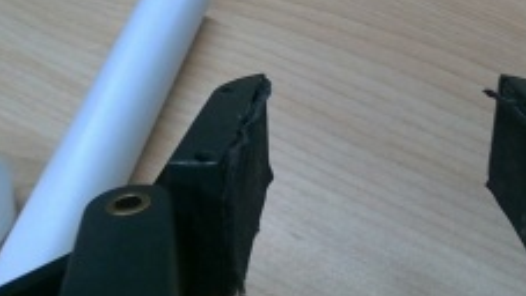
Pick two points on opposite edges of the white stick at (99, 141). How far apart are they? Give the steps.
Actual size ≈ 2.3 cm
Endpoints: (73, 127), (136, 162)
Size in the image = √((136 − 73)² + (162 − 127)²) = 72 px
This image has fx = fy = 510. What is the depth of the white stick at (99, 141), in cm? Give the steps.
Distance from the camera = focal length × actual size ÷ size in the image = 510 × 2.3 ÷ 72 = 16.3 cm
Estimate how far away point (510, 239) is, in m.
0.164
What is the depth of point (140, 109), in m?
0.176
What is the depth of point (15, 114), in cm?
19.3
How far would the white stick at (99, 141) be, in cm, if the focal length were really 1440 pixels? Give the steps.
Distance from the camera = focal length × actual size ÷ size in the image = 1440 × 2.3 ÷ 72 = 46.0 cm
